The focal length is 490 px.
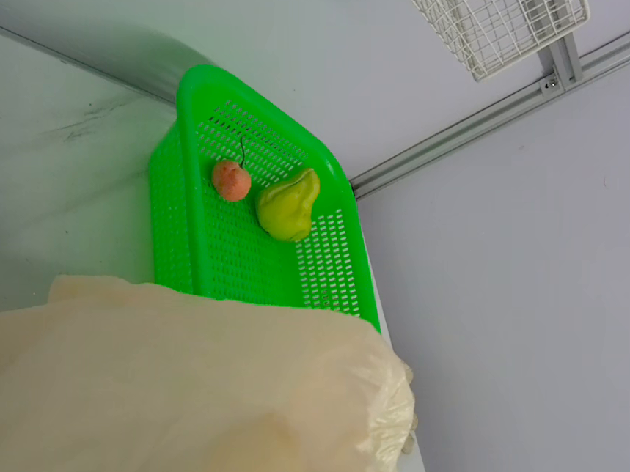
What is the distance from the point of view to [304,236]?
615 millimetres

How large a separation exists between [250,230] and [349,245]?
0.119 meters

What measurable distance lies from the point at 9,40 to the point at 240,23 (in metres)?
0.194

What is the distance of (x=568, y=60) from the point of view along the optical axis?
675 mm

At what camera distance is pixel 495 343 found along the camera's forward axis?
768 mm

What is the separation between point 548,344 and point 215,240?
1.707ft

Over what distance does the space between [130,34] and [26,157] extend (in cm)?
15.5

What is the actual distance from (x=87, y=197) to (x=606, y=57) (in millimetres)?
700

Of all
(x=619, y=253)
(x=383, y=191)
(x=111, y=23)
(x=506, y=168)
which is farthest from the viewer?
(x=383, y=191)

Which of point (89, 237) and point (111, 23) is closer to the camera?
point (89, 237)

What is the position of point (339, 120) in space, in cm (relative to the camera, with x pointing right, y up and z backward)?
(4.0, 15.1, -73.7)

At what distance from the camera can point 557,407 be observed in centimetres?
70.3

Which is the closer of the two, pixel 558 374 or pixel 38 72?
pixel 38 72

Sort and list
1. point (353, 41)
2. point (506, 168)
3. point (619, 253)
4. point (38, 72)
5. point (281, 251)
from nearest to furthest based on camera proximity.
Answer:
point (38, 72)
point (353, 41)
point (281, 251)
point (619, 253)
point (506, 168)

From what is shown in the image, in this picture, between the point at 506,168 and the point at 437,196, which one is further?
the point at 437,196

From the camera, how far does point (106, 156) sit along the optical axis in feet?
1.602

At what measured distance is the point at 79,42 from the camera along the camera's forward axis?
0.508 m

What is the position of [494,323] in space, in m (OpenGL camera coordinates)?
(0.297, -0.135, -0.774)

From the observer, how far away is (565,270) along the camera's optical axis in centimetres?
72.1

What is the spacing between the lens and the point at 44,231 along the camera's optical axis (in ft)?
1.354

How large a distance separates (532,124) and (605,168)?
0.436 feet

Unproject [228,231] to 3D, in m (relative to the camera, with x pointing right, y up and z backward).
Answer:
(-0.091, 0.002, -0.570)

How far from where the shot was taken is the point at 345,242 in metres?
0.621
